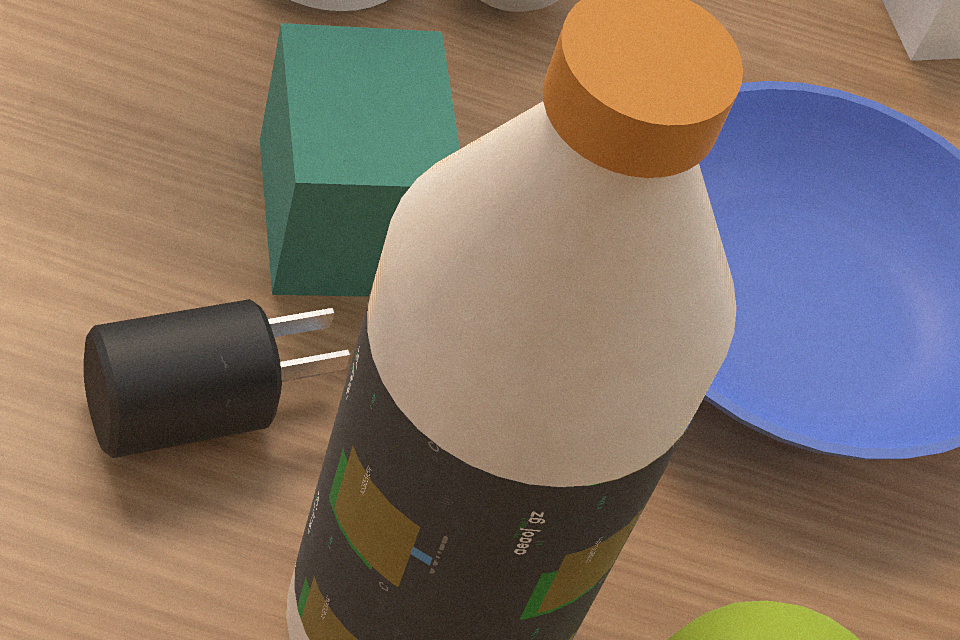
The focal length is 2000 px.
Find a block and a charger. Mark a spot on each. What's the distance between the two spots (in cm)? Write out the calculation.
Block: pixel (347, 148), depth: about 49.4 cm
Charger: pixel (193, 374), depth: about 46.5 cm
Gap across the image: about 6.5 cm
Depth gap = 49.4 - 46.5 = 2.9 cm
Distance = sqrt(gap across the image^2 + depth gap^2) = sqrt(6.5^2 + 2.9^2) = 7.1 cm
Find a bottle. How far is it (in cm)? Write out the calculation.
Pixel: (530, 348)
Edges: (372, 287), (712, 381)
Span in pixels = sqrt((712 - 372)^2 + (381 - 287)^2) = 353 px
True span: about 6.4 cm
Depth = focal length * true span / span in pixels = 2000 * 6.4 / 353 = 36.3 cm
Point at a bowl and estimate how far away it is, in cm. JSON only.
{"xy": [838, 273], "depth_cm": 56.1}
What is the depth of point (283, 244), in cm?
50.4
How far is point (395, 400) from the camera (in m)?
0.366
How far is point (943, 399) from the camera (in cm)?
53.4
